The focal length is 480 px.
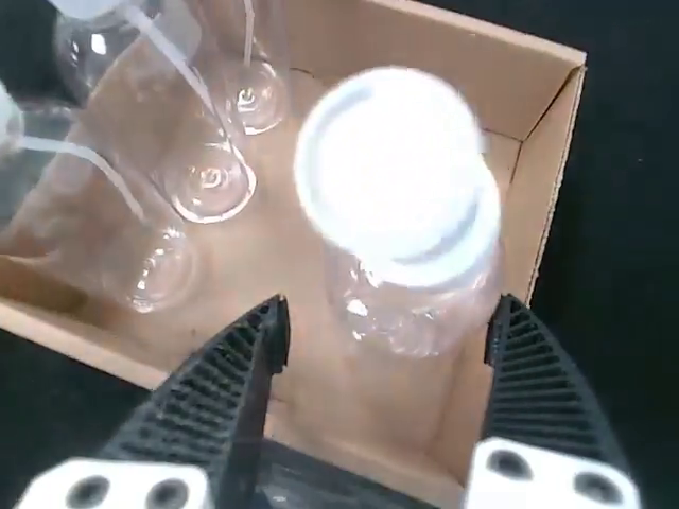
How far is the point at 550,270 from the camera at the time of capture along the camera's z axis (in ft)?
0.63

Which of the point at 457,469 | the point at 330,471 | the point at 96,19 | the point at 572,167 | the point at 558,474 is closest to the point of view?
the point at 558,474

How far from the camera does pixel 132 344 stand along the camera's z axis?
16.7 centimetres

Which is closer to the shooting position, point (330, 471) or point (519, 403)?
point (519, 403)

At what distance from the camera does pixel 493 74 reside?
0.586 ft

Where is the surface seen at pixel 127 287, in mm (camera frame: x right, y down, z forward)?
(-80, 15, 189)

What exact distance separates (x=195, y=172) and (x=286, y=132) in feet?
0.14

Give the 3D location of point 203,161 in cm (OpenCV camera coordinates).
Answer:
(-5.5, -3.7, 20.5)

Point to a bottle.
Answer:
[398,207]

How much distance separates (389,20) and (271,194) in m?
0.08

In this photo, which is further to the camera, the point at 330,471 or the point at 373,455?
the point at 330,471

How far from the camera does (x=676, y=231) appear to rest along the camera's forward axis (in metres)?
0.20

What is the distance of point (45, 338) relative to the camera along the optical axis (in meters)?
0.13

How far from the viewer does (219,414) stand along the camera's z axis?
9.1 cm

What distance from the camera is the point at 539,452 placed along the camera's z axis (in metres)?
0.08

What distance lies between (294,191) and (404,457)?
110mm

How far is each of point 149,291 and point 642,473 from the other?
193 millimetres

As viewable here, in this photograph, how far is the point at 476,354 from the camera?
15.9cm
